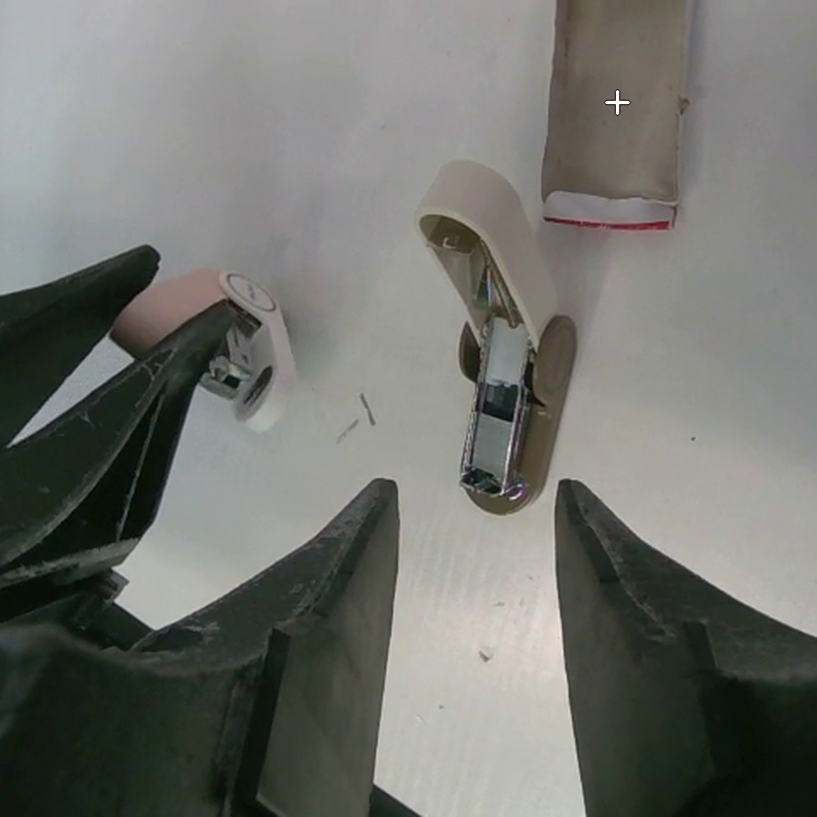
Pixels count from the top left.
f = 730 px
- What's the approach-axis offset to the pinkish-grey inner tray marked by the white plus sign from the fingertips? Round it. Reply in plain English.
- 12cm from the fingertips.
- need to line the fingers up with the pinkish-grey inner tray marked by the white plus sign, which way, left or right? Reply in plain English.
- Right for the pinkish-grey inner tray marked by the white plus sign.
